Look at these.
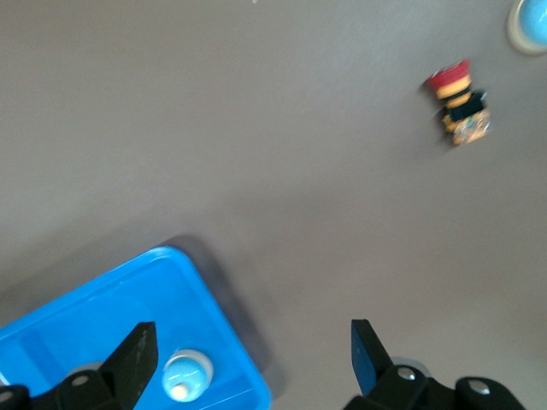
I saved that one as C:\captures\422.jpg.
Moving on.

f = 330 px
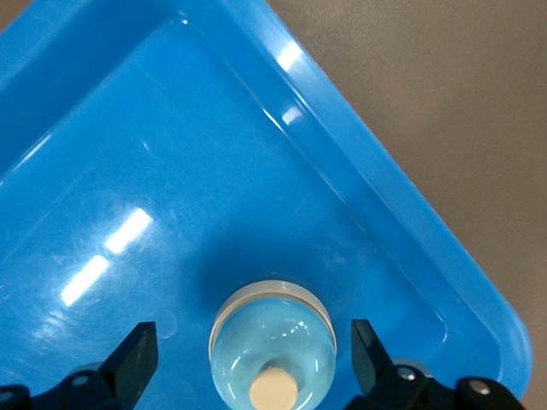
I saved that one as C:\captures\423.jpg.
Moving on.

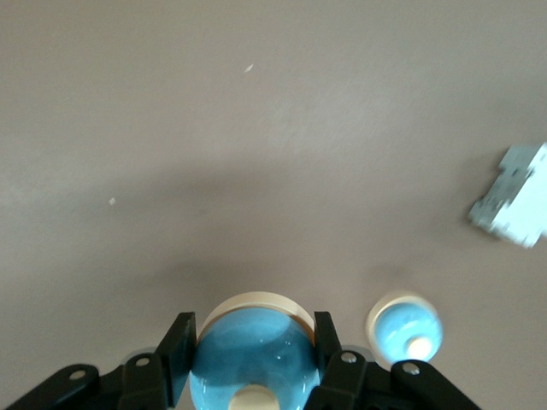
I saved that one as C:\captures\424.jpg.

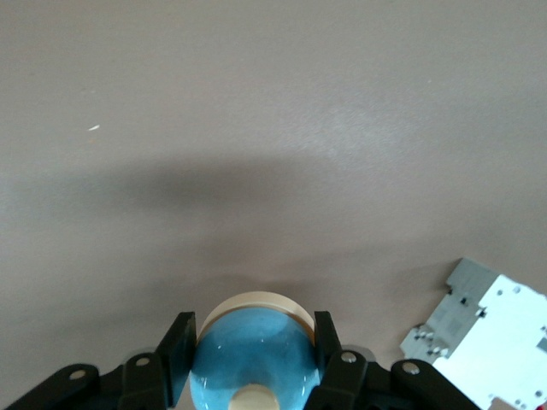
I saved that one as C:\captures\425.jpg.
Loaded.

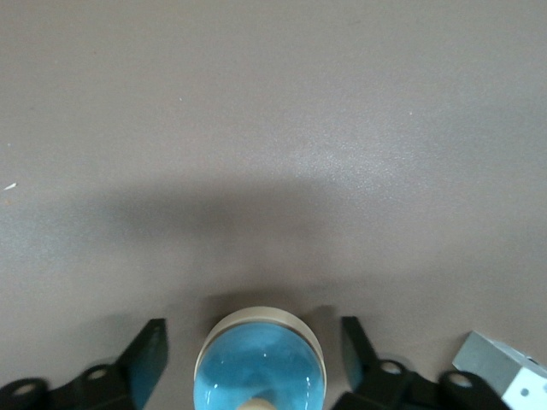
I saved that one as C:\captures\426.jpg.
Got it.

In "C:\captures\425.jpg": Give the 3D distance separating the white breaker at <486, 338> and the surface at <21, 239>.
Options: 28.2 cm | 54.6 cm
28.2 cm
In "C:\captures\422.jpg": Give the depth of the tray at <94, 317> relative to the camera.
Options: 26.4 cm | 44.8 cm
44.8 cm
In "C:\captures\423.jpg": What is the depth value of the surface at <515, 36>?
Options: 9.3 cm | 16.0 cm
16.0 cm
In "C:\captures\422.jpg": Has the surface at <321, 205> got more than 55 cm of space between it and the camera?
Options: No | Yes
No
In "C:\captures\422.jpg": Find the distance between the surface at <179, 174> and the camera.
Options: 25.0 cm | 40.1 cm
40.1 cm
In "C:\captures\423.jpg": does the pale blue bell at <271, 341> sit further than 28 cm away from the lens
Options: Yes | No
No
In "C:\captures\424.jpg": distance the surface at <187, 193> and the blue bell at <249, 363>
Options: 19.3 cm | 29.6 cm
19.3 cm
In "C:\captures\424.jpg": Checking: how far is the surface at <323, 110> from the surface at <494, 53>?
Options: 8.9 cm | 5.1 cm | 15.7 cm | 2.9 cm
15.7 cm
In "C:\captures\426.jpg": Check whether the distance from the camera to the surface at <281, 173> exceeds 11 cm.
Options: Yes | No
Yes
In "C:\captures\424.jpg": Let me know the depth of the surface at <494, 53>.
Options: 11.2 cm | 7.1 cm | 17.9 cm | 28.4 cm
28.4 cm
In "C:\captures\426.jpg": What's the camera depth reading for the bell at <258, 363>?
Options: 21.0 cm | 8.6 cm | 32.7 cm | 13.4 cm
13.4 cm
